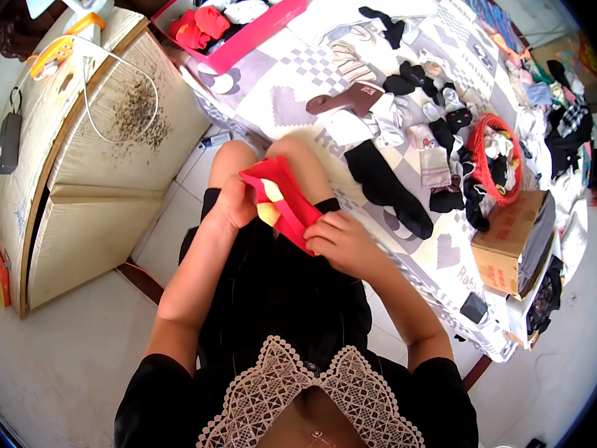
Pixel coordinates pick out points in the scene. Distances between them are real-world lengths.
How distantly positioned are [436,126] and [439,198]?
0.187 meters

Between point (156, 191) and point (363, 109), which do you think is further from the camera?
point (156, 191)

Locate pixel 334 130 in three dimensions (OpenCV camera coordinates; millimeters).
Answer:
(83, -208, 481)

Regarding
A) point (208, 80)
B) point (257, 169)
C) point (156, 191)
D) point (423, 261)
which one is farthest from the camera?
point (156, 191)

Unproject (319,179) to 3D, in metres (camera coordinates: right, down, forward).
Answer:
(0.040, -0.083, 0.426)

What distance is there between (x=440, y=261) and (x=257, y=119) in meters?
0.605

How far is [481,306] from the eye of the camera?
623mm

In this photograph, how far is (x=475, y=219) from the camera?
552 millimetres

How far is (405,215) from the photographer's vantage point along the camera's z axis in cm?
51.9

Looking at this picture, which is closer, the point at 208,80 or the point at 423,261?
the point at 208,80

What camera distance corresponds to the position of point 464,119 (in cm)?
49.8

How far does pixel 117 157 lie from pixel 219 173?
27.3 cm

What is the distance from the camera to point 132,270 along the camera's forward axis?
0.827 meters

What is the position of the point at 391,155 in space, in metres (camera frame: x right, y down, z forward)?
(0.224, -0.162, 0.503)

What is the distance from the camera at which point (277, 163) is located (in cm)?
37.9

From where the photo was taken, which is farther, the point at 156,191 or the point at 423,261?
the point at 156,191

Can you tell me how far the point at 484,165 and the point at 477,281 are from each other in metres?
0.377

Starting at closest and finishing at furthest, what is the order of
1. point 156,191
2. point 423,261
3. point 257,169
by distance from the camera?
point 257,169, point 423,261, point 156,191

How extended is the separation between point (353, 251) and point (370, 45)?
22.24 inches

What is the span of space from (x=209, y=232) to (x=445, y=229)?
0.587m

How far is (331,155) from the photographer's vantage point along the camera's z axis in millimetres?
496

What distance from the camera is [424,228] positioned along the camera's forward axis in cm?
52.1

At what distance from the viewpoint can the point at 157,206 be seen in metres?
0.800
